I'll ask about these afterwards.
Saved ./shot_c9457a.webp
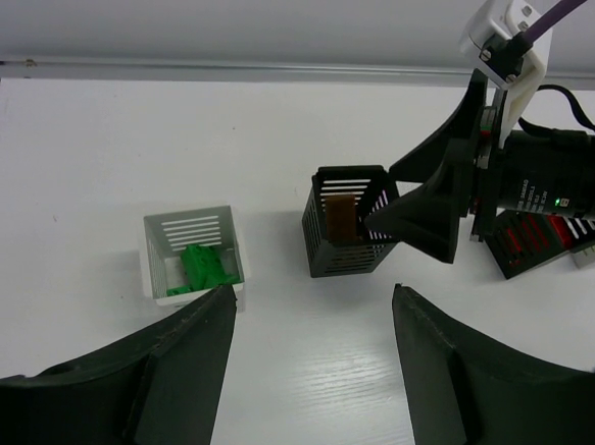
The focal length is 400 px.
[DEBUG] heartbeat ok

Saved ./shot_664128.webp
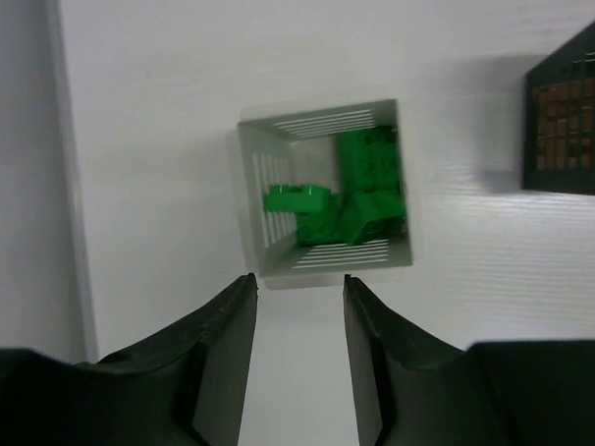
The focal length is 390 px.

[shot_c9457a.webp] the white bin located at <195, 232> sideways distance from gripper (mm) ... left by 124
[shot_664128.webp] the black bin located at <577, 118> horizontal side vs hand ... right
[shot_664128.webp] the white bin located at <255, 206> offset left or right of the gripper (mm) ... left by 23
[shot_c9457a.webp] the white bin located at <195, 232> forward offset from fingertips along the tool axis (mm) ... 180
